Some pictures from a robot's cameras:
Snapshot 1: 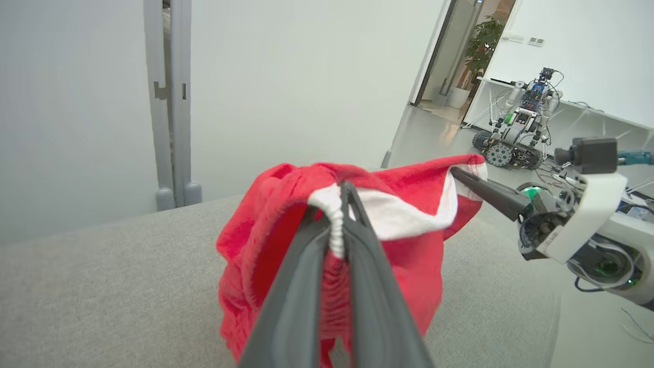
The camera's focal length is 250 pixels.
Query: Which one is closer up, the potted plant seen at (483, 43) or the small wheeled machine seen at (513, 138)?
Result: The small wheeled machine
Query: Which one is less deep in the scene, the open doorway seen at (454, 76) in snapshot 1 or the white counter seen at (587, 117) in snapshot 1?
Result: The white counter
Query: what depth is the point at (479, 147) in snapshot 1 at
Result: 256 centimetres
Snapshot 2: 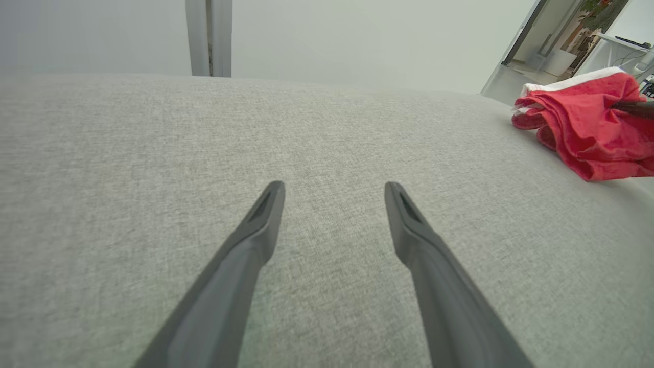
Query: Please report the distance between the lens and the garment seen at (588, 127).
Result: 28 centimetres
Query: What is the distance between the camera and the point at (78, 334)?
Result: 7 centimetres
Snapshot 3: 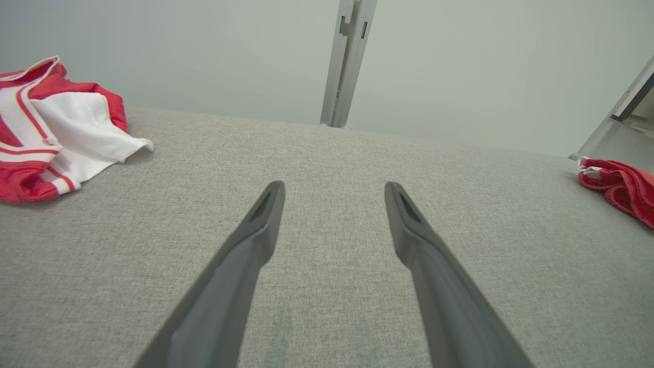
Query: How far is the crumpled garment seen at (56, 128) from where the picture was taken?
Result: 20 centimetres
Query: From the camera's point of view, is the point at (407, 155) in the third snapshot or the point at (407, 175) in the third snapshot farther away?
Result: The point at (407, 155) in the third snapshot
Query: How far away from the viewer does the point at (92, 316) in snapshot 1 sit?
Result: 23 centimetres
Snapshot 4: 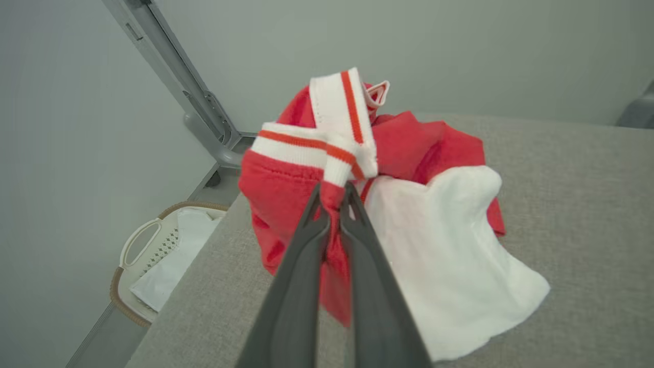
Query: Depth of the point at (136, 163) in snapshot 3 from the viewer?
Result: 24 centimetres
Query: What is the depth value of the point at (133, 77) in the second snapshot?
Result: 21 centimetres
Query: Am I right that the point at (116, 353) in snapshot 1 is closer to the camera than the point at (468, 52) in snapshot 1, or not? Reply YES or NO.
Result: YES
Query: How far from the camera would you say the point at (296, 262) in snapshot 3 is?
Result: 18 centimetres
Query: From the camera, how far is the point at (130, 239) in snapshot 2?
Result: 10 centimetres
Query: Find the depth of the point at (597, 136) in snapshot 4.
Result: 20 centimetres
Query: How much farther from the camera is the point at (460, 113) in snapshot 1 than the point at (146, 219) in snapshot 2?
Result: 378 centimetres
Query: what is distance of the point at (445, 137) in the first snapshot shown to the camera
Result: 291 centimetres
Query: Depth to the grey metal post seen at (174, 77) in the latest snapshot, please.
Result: 61 centimetres
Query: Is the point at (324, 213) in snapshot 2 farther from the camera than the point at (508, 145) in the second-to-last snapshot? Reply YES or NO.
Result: NO
